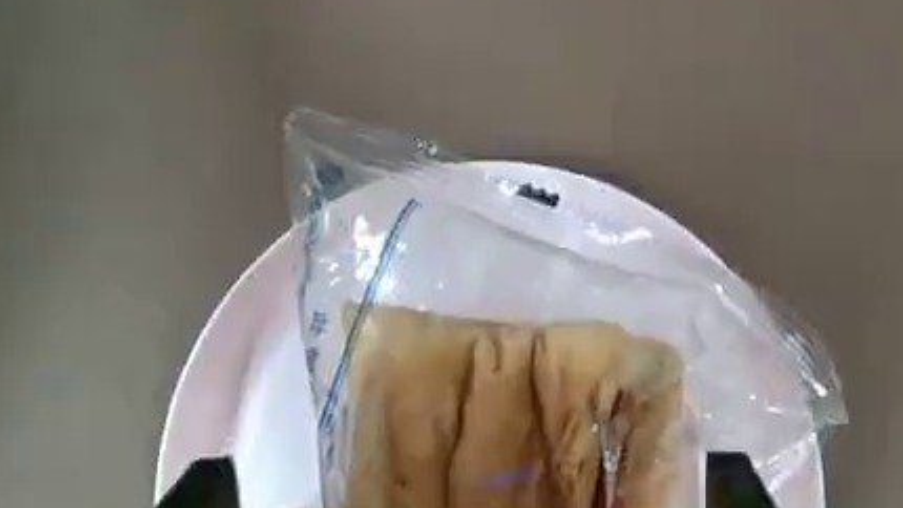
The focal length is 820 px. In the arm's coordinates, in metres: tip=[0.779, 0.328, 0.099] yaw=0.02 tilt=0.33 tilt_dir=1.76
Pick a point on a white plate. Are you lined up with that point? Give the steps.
White plate: pixel (238, 387)
Where the gripper would land: (485, 455)
Offset right in the picture ≈ -0.083 m
Offset up in the picture ≈ 0.011 m
Picture right, in the arm's axes = (cos(yaw), sin(yaw)) = (cos(0.02), sin(0.02)) = (1.000, 0.020)
Picture up, in the arm's axes = (-sin(yaw), cos(yaw)) = (-0.020, 1.000)
Move = offset right × picture right + offset up × picture up = -0.083 × (1.000, 0.020) + 0.011 × (-0.020, 1.000) = (-0.083, 0.009) m
New position = tip + move = (0.779, 0.328) + (-0.083, 0.009) = (0.696, 0.337) m
Length of the move = √((-0.083)² + 0.009²) = 0.083 m
Lined up (within 0.02 m)? 0.083 ≥ 0.02, so no
